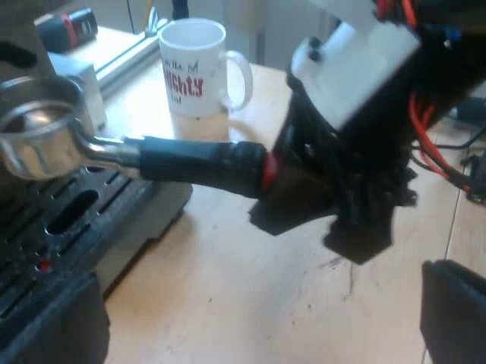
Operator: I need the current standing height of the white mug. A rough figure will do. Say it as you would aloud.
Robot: four inches
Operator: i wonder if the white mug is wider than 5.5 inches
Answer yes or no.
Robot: no
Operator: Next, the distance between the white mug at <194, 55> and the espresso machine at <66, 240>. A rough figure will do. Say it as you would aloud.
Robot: eleven inches
